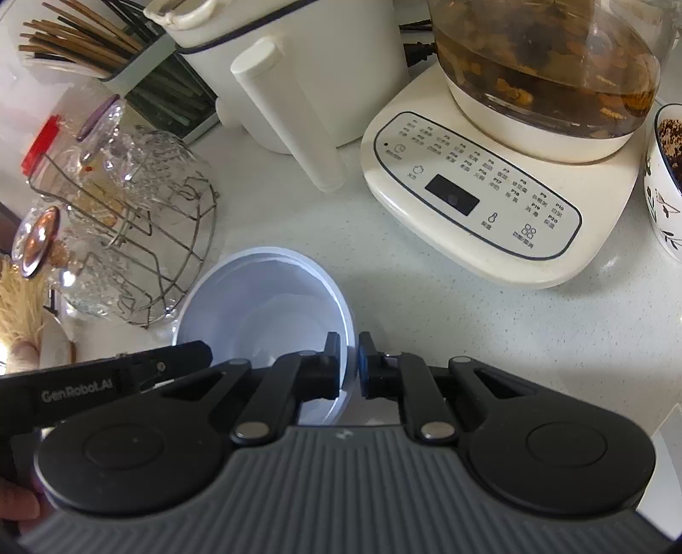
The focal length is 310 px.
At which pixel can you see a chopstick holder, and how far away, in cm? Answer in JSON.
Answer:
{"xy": [141, 77], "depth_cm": 23.3}

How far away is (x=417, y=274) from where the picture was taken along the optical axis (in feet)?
0.642

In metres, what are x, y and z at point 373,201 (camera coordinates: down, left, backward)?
(-0.044, -0.018, -0.226)

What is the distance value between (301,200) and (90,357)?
32.3 centimetres

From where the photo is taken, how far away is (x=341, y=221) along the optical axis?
8.98 inches

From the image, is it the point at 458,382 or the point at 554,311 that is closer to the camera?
the point at 458,382

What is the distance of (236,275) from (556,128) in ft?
0.647

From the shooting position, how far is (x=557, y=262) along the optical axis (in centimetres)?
13.8

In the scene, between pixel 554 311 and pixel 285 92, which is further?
pixel 554 311

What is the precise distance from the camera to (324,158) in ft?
0.622

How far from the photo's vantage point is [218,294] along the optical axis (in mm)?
171

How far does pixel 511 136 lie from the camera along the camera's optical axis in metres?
0.157

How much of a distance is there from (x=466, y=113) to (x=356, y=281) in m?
0.135

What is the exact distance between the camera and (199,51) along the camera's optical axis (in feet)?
0.514

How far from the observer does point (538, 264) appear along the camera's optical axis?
14.1 cm

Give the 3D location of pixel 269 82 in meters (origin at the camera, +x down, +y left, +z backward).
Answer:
(-0.085, 0.038, -0.129)

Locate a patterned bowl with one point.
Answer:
(665,183)

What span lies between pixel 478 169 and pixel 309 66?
0.120 meters

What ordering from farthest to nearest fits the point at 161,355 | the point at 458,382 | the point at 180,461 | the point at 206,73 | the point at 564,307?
the point at 206,73 → the point at 564,307 → the point at 161,355 → the point at 458,382 → the point at 180,461
